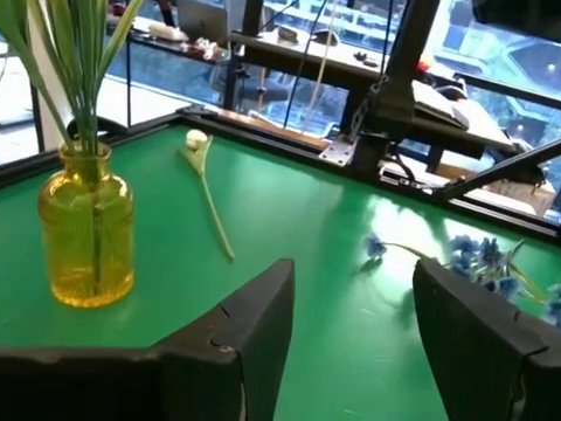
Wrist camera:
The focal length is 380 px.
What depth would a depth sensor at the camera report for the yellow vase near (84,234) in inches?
roughly 11.6 inches
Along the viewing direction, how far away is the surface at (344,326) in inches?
roughly 14.2 inches
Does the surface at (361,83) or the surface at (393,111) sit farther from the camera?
the surface at (361,83)
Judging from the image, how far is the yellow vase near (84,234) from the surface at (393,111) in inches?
roughly 18.7 inches
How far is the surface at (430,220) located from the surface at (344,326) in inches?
roughly 12.6 inches
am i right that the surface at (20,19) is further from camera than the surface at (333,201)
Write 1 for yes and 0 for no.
0
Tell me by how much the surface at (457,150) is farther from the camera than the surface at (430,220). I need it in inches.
roughly 15.9 inches
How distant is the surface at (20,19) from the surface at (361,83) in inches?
roughly 35.4 inches
